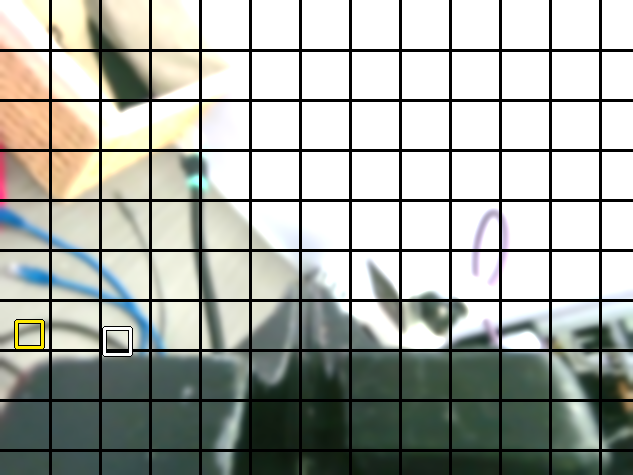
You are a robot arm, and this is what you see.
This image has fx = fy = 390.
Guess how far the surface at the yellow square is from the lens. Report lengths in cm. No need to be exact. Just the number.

41

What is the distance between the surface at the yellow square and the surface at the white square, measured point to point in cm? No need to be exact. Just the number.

9

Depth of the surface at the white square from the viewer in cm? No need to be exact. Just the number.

46

